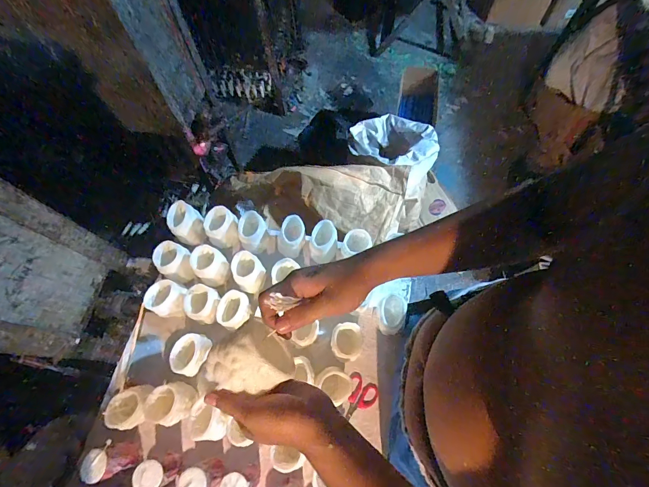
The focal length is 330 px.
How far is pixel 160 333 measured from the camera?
2.376 ft

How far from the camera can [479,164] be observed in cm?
180.5

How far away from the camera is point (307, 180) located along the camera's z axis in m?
0.940

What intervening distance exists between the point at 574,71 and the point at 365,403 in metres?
1.926

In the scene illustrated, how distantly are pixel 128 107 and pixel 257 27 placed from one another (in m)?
0.820

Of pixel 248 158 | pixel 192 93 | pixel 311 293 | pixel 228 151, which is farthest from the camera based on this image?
pixel 248 158

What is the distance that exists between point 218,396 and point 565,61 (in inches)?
82.88

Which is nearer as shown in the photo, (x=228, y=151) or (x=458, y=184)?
(x=228, y=151)

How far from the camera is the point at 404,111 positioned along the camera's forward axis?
1873 mm

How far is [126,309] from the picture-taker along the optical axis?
2.418ft

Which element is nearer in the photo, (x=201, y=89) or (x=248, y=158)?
(x=201, y=89)

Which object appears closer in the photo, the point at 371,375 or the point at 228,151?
the point at 371,375

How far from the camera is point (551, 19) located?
1.858 meters

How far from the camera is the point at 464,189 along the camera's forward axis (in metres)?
1.713

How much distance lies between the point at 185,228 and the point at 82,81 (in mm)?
535

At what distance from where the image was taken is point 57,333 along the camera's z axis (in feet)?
2.095

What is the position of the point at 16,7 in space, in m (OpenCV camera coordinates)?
(-0.668, -0.510, 0.706)

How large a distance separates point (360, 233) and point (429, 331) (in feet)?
1.027

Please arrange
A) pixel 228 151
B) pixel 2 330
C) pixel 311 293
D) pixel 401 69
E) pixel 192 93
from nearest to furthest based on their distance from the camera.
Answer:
pixel 311 293 → pixel 2 330 → pixel 192 93 → pixel 228 151 → pixel 401 69

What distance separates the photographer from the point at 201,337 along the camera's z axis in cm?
67.3

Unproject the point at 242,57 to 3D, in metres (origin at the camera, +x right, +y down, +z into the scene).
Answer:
(-0.399, -0.901, 1.583)

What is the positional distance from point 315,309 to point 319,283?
3.0cm

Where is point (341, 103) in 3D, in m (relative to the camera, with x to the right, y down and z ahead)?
(0.102, -0.840, 1.961)
